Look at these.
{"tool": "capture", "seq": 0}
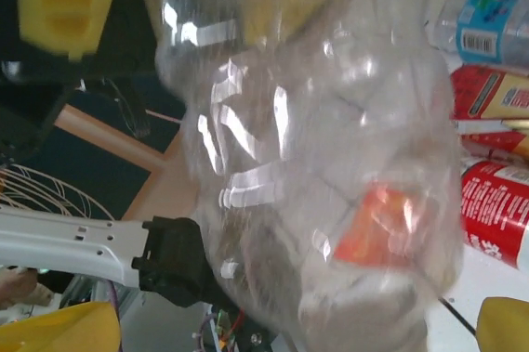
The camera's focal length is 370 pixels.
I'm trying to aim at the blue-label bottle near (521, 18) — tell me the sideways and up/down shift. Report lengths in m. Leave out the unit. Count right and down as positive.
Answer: (0.170, -0.062)
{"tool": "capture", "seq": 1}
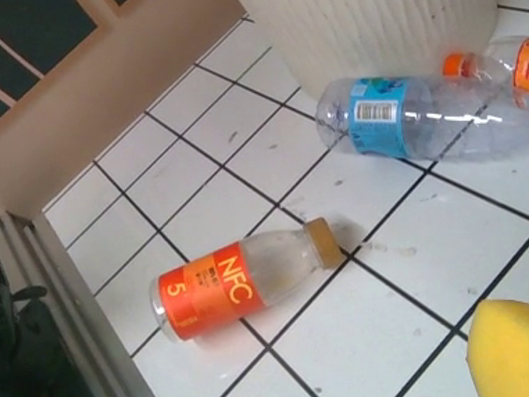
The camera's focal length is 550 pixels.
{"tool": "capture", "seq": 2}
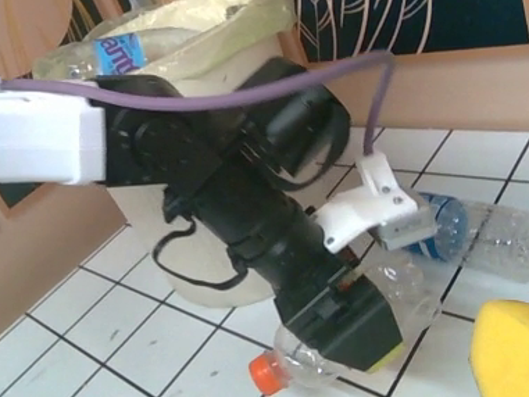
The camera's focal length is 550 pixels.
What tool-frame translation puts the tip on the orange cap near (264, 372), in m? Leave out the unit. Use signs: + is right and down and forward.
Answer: (0.056, 0.292, 0.234)
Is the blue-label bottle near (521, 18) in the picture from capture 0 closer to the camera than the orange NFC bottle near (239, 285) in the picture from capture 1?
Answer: yes
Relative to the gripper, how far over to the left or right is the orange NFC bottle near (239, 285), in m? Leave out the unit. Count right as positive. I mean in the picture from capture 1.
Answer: 0.036
